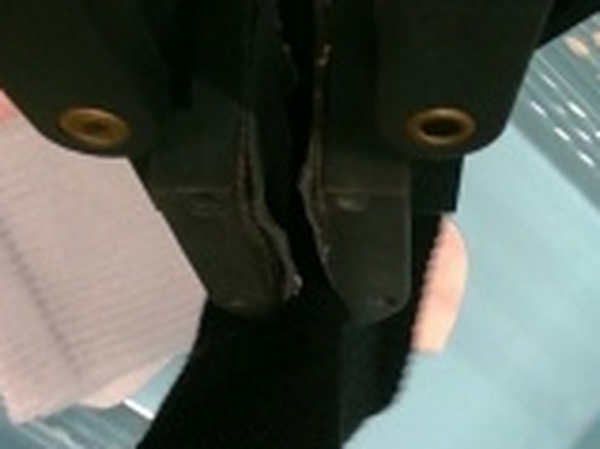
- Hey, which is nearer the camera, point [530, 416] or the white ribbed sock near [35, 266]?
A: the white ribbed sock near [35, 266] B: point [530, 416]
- A
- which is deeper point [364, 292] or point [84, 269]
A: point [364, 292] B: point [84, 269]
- B
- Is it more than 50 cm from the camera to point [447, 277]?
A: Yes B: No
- B
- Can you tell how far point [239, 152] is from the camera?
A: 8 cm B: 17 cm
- A
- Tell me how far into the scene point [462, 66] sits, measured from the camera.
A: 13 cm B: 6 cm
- B
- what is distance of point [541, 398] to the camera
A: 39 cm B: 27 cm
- B
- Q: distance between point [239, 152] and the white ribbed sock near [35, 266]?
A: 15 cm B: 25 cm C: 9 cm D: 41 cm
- A
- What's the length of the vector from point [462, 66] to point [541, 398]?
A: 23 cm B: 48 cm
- A
